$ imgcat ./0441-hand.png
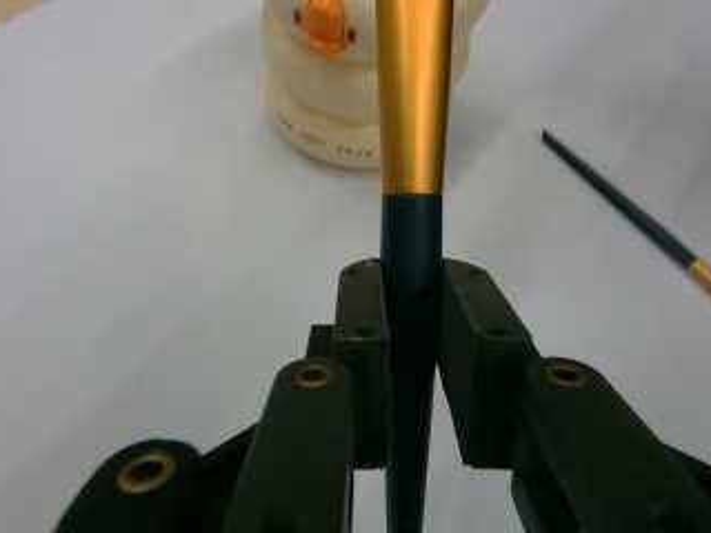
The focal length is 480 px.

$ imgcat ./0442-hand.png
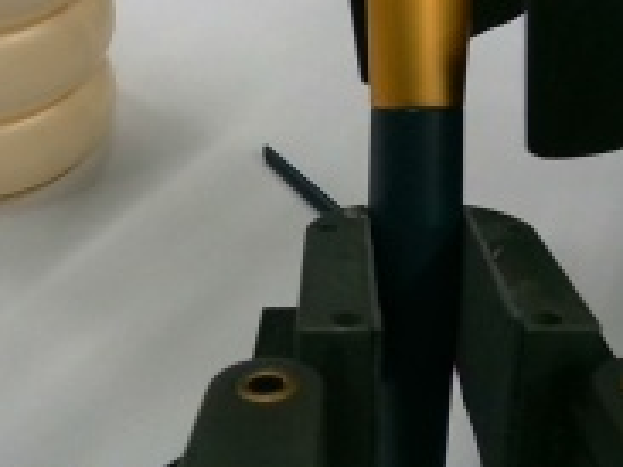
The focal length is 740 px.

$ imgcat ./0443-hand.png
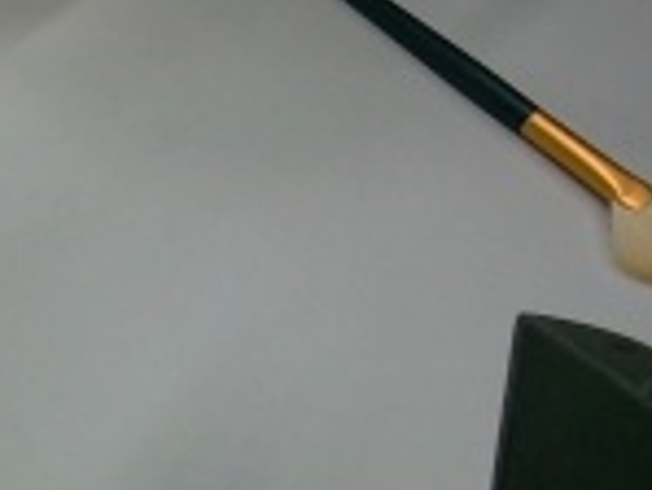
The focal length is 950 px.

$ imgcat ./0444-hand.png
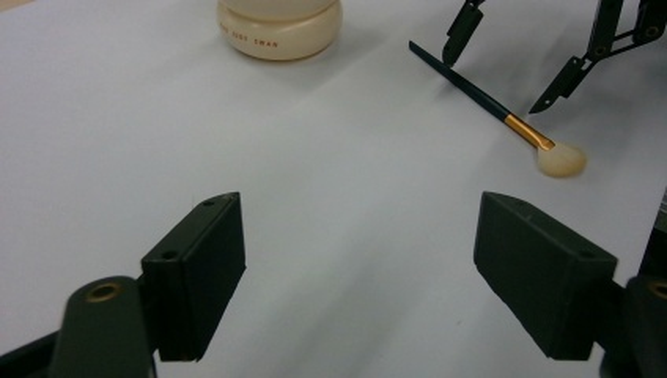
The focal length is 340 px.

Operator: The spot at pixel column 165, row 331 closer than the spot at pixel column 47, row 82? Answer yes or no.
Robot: yes
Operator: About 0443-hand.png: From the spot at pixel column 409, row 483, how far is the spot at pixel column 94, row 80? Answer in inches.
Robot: around 5.2 inches
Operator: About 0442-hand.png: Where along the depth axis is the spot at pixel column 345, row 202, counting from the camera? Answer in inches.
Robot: around 11.5 inches
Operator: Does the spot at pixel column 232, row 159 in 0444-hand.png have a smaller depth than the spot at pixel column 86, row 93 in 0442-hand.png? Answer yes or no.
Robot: yes
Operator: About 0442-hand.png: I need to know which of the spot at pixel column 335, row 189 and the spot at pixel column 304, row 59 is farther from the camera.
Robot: the spot at pixel column 304, row 59
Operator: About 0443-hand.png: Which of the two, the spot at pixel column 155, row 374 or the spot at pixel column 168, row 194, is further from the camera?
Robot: the spot at pixel column 168, row 194
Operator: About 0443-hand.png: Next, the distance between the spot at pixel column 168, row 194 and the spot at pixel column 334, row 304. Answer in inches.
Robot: around 1.9 inches
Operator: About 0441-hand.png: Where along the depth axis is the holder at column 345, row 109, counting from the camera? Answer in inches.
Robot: around 8.8 inches
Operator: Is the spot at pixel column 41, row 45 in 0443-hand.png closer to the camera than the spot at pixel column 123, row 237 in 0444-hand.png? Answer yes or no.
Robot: no
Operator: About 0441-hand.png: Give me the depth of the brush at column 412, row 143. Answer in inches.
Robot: around 3.3 inches
